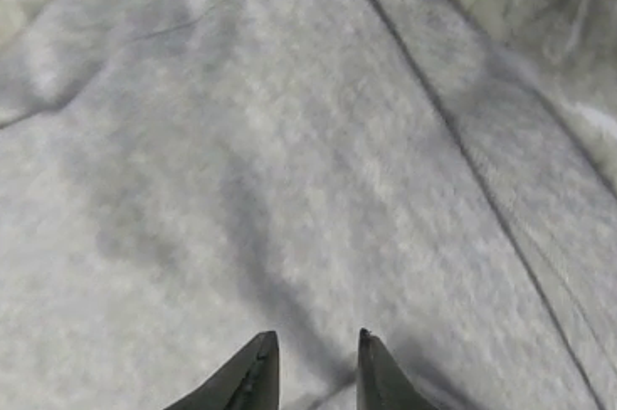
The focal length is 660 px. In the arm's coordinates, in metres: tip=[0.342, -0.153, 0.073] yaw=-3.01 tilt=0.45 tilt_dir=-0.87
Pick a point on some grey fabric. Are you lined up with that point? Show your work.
Grey fabric: pixel (246, 131)
Going straight down, the gripper lands at: (373, 236)
Gap right in the picture ≈ -0.039 m
Gap up in the picture ≈ 0.029 m
Picture right, in the arm's axes = (cos(yaw), sin(yaw)) = (cos(-3.01), sin(-3.01)) = (-0.991, -0.131)
Picture up, in the arm's axes = (-sin(yaw), cos(yaw)) = (0.131, -0.991)
Move = gap right * picture right + gap up * picture up = -0.039 * (-0.991, -0.131) + 0.029 * (0.131, -0.991) = (0.042, -0.024) m
Goal = tip + move = (0.342, -0.153) + (0.042, -0.024) = (0.384, -0.177) m
Length of the move = sqrt(0.042^2 + (-0.024)^2) = 0.048 m
Lined up (within 0.02 m)? 0.048 >= 0.02, so no
